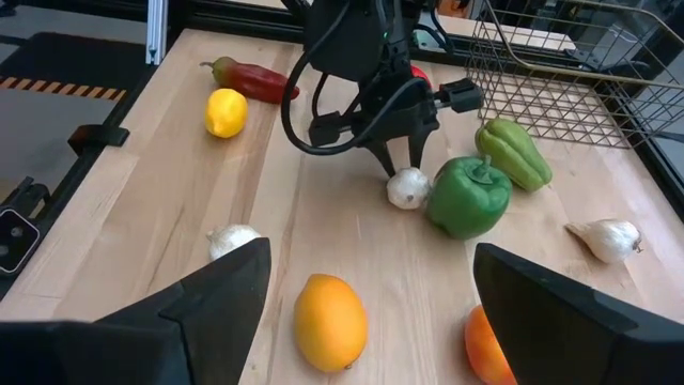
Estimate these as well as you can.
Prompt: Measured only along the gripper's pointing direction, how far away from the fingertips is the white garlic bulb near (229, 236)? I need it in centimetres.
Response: The white garlic bulb near (229, 236) is 17.5 centimetres ahead.

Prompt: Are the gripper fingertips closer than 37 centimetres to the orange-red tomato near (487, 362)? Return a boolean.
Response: true

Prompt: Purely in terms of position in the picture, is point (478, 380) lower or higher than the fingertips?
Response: In the picture, point (478, 380) appears lower than the fingertips.

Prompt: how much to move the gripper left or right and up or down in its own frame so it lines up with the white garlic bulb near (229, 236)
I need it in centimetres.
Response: The sideways and vertical offset from the gripper's axis to the white garlic bulb near (229, 236) is 11.3 centimetres left and 8.6 centimetres down.

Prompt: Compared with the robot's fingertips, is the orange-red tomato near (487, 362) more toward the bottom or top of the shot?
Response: The orange-red tomato near (487, 362) is nearer the bottom of the shot than the robot's fingertips.

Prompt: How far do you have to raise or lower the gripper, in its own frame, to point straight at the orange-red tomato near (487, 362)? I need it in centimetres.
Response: In the gripper's frame, the vertical correction needed to align with the orange-red tomato near (487, 362) is 15.9 centimetres down.

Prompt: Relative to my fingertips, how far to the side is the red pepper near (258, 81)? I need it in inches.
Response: Around 5.1 inches left.

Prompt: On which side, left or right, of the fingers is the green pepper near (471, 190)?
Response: Right!

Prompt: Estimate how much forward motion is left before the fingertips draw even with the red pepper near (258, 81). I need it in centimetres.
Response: Around 39.4 centimetres forward.

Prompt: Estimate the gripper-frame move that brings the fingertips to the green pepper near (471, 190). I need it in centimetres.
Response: In the end effector's own frame, reaching the green pepper near (471, 190) takes a move of 10.8 centimetres right, 5.6 centimetres down and 21.1 centimetres forward.

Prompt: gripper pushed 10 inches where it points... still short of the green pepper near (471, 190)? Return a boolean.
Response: false

